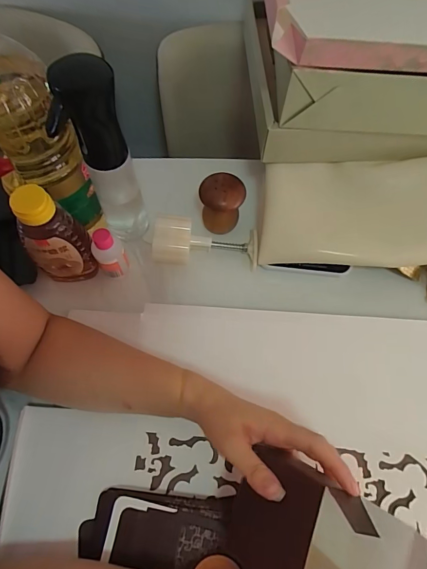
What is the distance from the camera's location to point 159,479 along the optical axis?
387 mm

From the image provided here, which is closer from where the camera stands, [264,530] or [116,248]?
[264,530]

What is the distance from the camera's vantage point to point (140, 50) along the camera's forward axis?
2.154ft

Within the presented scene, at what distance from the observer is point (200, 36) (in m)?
0.623

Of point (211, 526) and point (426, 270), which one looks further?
point (426, 270)

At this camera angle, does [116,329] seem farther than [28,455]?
Yes

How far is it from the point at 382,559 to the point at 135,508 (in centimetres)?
22.2

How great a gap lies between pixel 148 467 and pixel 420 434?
30.2 centimetres

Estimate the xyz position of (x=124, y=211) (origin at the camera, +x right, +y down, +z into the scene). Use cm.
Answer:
(-12.6, -10.3, 51.3)

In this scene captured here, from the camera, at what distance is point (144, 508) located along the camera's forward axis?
35.5cm

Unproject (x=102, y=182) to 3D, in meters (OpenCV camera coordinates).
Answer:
(-0.145, -0.134, 0.476)

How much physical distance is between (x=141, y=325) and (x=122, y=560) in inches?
9.39

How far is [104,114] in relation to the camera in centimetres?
36.0

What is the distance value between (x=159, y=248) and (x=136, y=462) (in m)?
0.258

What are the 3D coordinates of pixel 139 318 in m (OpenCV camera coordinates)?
(-0.094, 0.043, 0.461)

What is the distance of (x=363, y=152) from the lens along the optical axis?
0.476 m

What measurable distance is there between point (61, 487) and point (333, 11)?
799mm

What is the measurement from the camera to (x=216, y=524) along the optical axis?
344mm

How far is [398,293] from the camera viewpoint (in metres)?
0.505

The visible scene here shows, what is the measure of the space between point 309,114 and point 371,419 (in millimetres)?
360

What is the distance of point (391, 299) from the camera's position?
19.91 inches

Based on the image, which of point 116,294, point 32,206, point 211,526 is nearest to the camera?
point 211,526

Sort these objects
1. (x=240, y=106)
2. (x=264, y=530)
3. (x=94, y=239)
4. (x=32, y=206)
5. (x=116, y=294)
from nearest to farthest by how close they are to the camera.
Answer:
(x=264, y=530)
(x=32, y=206)
(x=94, y=239)
(x=116, y=294)
(x=240, y=106)
